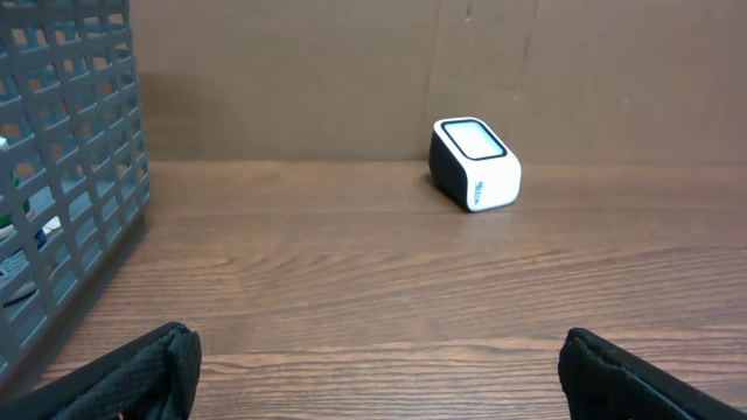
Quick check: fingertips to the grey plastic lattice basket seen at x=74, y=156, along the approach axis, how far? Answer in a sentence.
In the gripper's forward direction, the gap from the tips to the grey plastic lattice basket seen at x=74, y=156 measures 0.182 m.
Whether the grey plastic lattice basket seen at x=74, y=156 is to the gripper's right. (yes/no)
No
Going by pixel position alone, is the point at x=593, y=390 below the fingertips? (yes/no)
Yes.
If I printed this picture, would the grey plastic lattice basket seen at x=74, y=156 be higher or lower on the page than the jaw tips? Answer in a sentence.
The grey plastic lattice basket seen at x=74, y=156 is higher in the picture.
